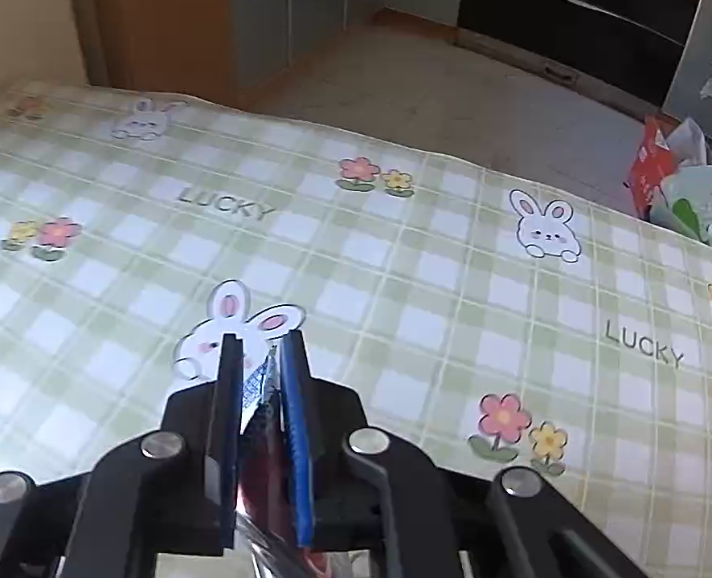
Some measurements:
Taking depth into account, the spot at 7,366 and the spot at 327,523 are 35 cm apart.
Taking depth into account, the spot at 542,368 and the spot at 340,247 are 20 cm apart.
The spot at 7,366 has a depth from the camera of 31 cm.
